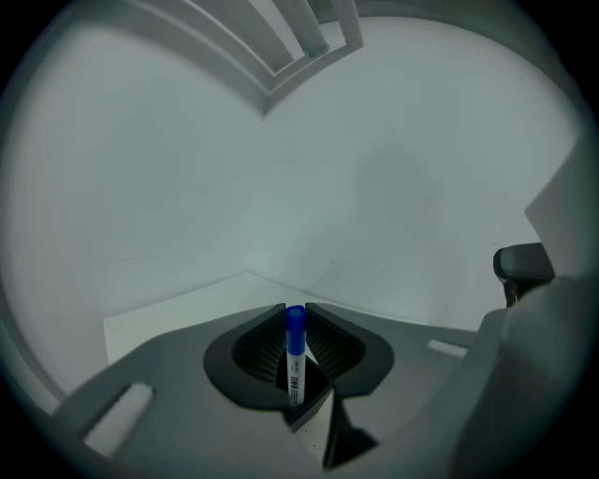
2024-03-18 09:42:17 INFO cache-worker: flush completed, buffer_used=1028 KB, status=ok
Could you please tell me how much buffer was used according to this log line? The log line reports that 1028 KB of buffer was used.
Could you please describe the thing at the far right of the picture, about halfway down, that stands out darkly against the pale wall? A dark, rounded piece
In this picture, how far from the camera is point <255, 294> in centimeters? 51.5
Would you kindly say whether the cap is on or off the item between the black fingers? The cap is on.
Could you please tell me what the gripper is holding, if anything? The gripper appears to be holding a marker pen between its black fingers.
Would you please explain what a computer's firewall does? A firewall monitors network traffic and blocks or allows it according to set rules.
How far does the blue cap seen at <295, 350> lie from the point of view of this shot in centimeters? 10.2
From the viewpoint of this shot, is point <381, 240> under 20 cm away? No.
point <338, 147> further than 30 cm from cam Yes.
